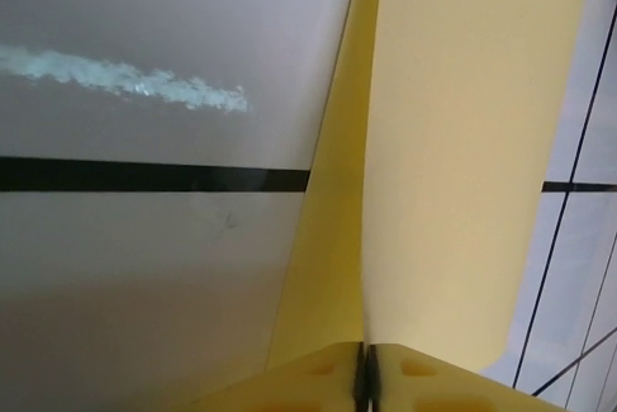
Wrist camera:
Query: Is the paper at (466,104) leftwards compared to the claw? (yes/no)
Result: no
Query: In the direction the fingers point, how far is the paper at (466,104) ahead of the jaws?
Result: 0.046m
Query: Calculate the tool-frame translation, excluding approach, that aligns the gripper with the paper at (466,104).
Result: 0.023m right; 0.036m up
